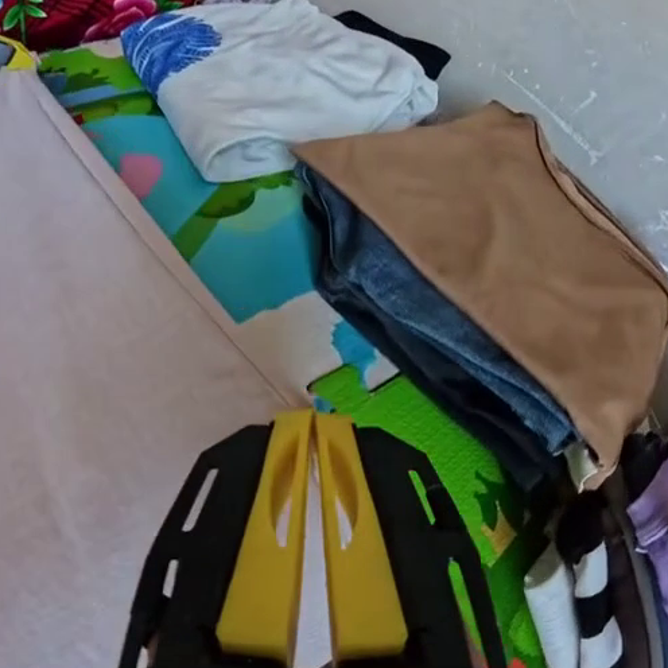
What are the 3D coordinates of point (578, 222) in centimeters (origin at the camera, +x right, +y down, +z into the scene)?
(21.6, -10.8, 29.8)

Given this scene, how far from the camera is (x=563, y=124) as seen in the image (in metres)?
0.371

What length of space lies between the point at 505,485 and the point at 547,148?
32.4 cm

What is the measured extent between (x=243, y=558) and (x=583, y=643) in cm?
24.6

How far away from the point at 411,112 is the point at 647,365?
0.316 m

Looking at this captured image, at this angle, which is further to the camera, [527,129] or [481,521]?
[527,129]

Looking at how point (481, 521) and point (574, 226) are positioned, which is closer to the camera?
point (481, 521)

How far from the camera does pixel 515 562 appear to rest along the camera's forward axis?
219mm

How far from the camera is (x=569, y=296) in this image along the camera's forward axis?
23.6cm

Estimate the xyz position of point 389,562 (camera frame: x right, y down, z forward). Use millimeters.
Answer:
(12, 45, 66)

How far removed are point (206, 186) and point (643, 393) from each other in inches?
14.29

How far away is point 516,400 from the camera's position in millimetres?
200

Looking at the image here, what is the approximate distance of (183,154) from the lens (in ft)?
1.031

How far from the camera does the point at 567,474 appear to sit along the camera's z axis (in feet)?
0.691

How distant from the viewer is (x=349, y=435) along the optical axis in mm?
102

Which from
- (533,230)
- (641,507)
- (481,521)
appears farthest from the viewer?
(533,230)

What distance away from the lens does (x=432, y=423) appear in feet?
0.830

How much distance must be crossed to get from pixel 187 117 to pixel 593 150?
0.420m

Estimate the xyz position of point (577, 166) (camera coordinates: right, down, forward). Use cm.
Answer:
(28.0, -20.8, 37.9)

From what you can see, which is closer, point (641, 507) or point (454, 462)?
point (641, 507)

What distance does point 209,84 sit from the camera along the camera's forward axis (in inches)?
11.85

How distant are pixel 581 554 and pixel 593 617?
4.4 centimetres

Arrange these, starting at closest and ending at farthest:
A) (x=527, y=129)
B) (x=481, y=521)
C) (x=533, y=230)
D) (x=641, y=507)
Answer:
(x=641, y=507), (x=481, y=521), (x=533, y=230), (x=527, y=129)
